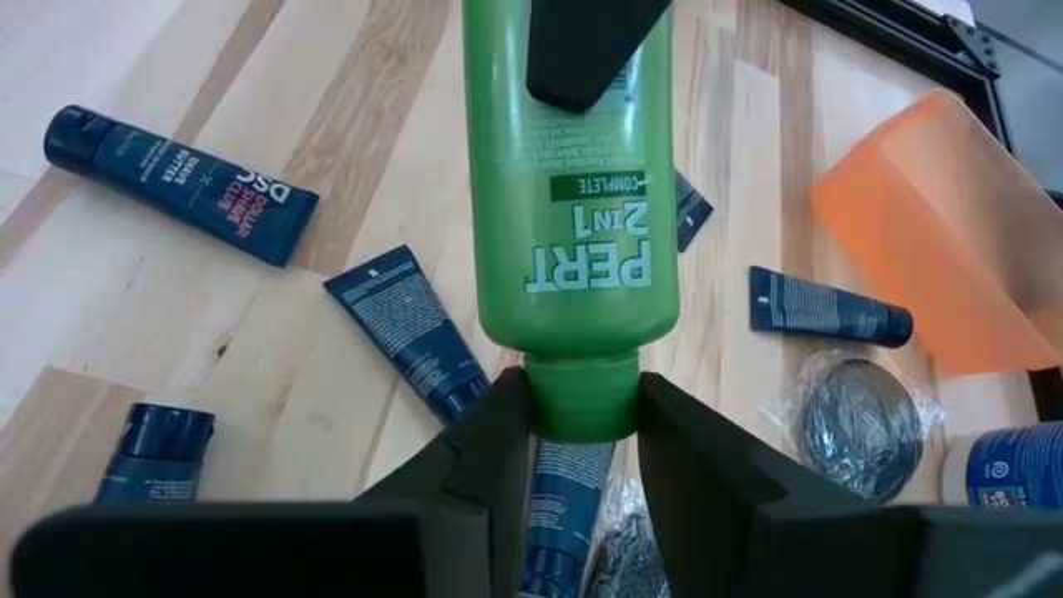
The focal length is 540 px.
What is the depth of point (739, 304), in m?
0.344
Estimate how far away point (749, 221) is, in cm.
37.7
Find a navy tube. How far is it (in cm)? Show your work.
Location: (249, 208)
Edges: (165, 212), (188, 148)
Size in pixels = √((188 − 165)² + (212 − 148)²) = 68 px
Real size ≈ 3.1 cm
Distance from the camera = focal length × real size / size in pixels = 540 × 3.1 / 68 = 24.6 cm
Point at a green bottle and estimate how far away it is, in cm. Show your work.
Location: (573, 183)
Edges: (473, 222), (675, 216)
Size in pixels = √((675 − 473)² + (222 − 216)²) = 202 px
Real size ≈ 3.6 cm
Distance from the camera = focal length × real size / size in pixels = 540 × 3.6 / 202 = 9.6 cm
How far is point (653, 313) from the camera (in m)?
0.094
